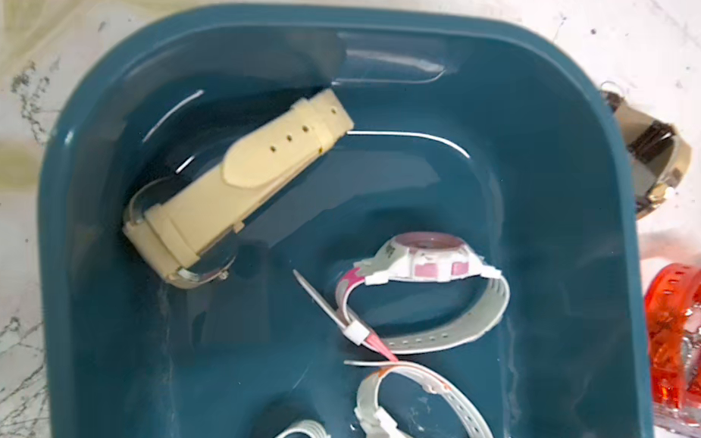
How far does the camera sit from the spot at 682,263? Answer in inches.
about 9 inches

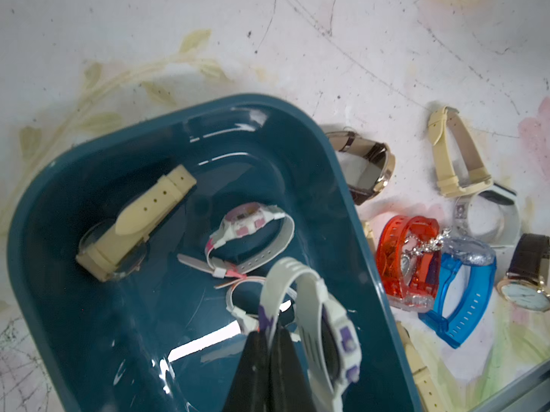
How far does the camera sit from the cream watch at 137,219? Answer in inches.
about 5 inches

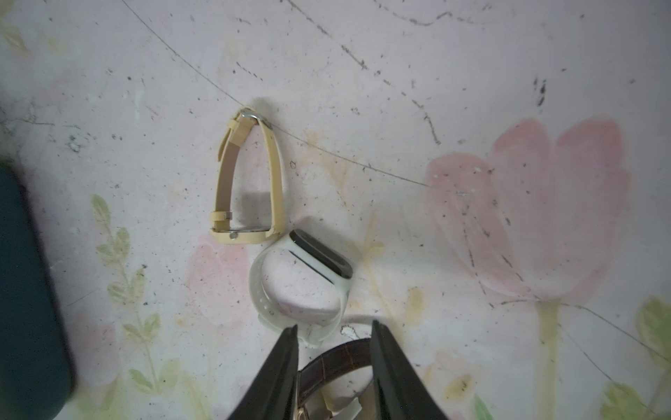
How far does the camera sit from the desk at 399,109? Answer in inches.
about 6 inches

